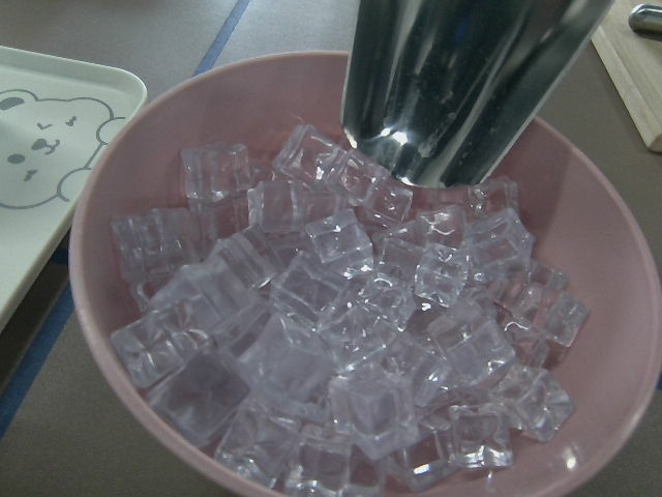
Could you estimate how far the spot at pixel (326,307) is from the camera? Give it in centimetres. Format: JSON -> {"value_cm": 18.6}
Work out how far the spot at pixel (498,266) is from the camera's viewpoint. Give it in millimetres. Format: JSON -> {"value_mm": 207}
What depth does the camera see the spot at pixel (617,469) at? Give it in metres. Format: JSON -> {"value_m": 0.222}
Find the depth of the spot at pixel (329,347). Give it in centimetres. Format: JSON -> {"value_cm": 17.4}
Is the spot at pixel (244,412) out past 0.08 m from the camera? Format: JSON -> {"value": true}
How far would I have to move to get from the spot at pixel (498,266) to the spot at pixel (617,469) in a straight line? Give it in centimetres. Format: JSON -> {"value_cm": 11.3}
